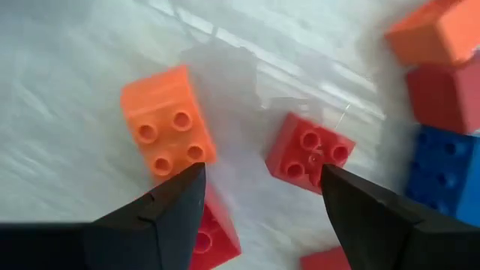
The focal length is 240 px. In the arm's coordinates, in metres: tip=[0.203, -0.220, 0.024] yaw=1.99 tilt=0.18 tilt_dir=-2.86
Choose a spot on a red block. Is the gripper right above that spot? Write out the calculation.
Red block: pixel (309, 146)
Spot straight below the gripper: (257, 158)
Error right in the picture ~ 0.021 m
Error up in the picture ~ 0.011 m
Picture right, in the arm's axes = (cos(yaw), sin(yaw)) = (cos(1.99), sin(1.99)) = (-0.407, 0.913)
Picture up, in the arm's axes = (-sin(yaw), cos(yaw)) = (-0.913, -0.407)
Move = error right * picture right + error up * picture up = 0.021 * (-0.407, 0.913) + 0.011 * (-0.913, -0.407) = (-0.019, 0.015) m
New position = tip + move = (0.203, -0.220) + (-0.019, 0.015) = (0.184, -0.205) m
Distance to move = sqrt((-0.019)**2 + 0.015**2) = 0.024 m
Lined up (within 0.02 m)? 0.024 >= 0.02, so no
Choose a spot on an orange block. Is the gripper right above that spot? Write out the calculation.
Orange block: pixel (166, 123)
Spot straight below the gripper: (257, 158)
Error right in the picture ~ -0.044 m
Error up in the picture ~ 0.023 m
Picture right, in the arm's axes = (cos(yaw), sin(yaw)) = (cos(1.99), sin(1.99)) = (-0.407, 0.913)
Picture up, in the arm's axes = (-sin(yaw), cos(yaw)) = (-0.913, -0.407)
Move = error right * picture right + error up * picture up = -0.044 * (-0.407, 0.913) + 0.023 * (-0.913, -0.407) = (-0.003, -0.050) m
New position = tip + move = (0.203, -0.220) + (-0.003, -0.050) = (0.200, -0.270) m
Distance to move = sqrt((-0.003)**2 + (-0.050)**2) = 0.050 m
Lined up (within 0.02 m)? 0.050 >= 0.02, so no
